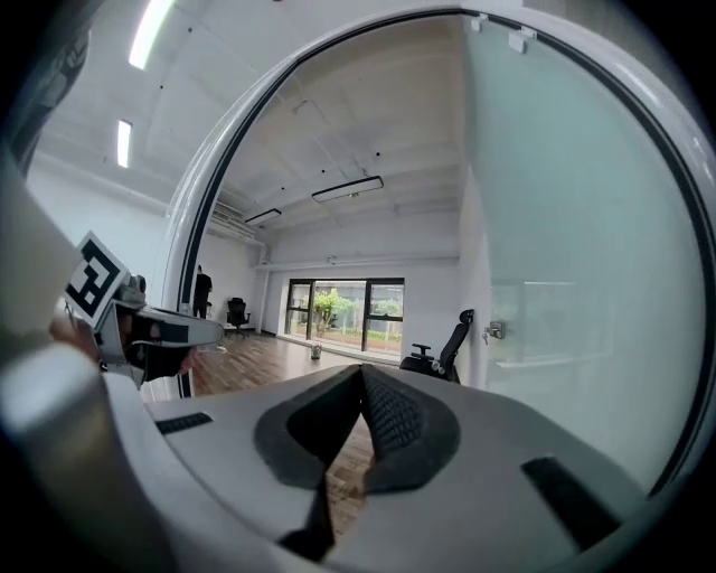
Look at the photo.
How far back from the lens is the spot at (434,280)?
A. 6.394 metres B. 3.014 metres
B
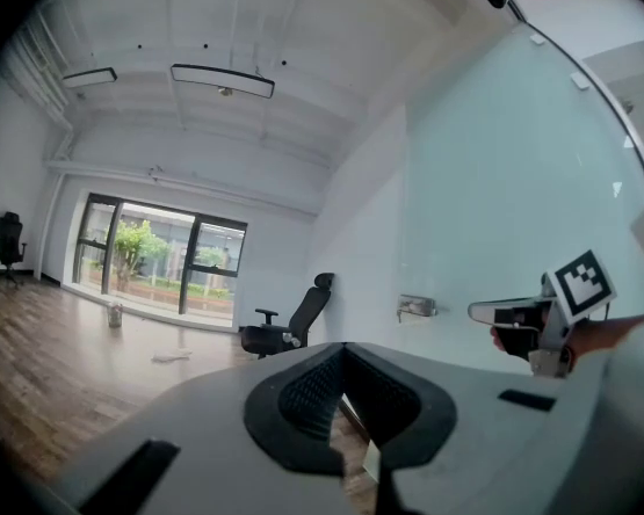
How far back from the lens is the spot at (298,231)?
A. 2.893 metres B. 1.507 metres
A
